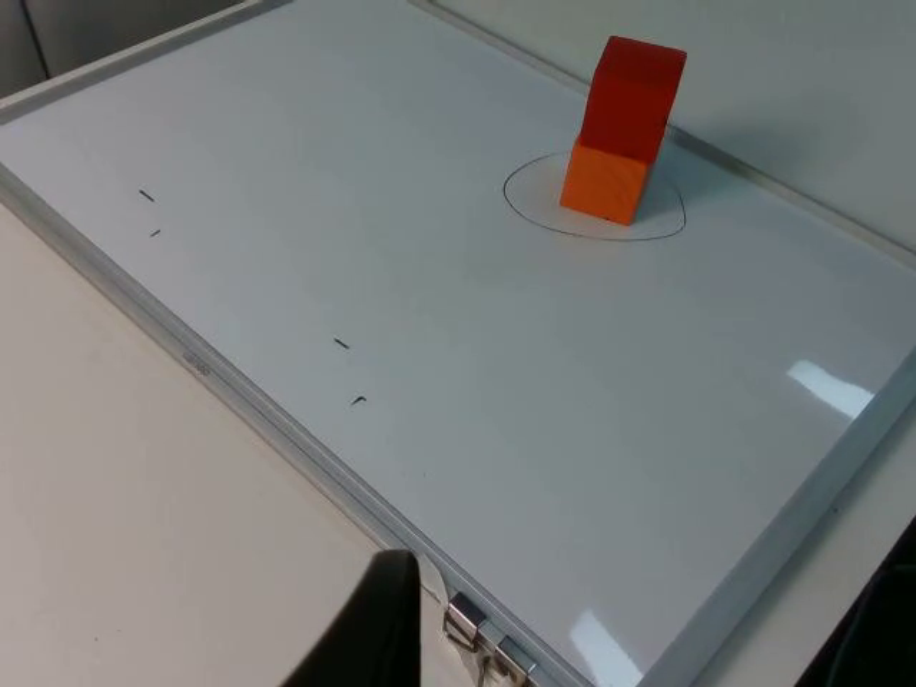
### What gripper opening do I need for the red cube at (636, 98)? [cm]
4.8 centimetres

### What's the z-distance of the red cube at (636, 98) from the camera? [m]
0.523 metres

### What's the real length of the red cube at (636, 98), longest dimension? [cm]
6.8 centimetres

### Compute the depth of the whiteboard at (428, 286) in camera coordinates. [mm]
538 millimetres

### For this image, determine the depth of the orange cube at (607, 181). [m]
0.565 metres

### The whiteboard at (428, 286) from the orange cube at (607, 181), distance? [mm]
136 millimetres

